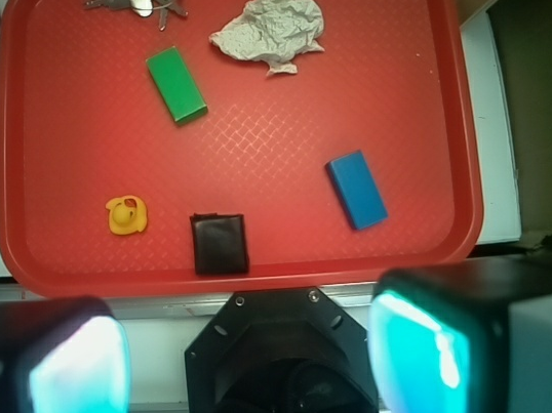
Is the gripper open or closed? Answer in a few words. It is open
Camera-to-green block seen at 176,85 range? No need to be exact. 29 centimeters
Estimate the distance that separates the blue block seen at 355,188 and the green block seen at 176,85. No need to be exact. 18 centimeters
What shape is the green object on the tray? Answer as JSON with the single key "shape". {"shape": "rectangular block"}
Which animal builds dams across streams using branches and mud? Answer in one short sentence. Beavers build dams across streams using branches and mud.
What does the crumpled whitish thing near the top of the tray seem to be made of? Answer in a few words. Crumpled paper
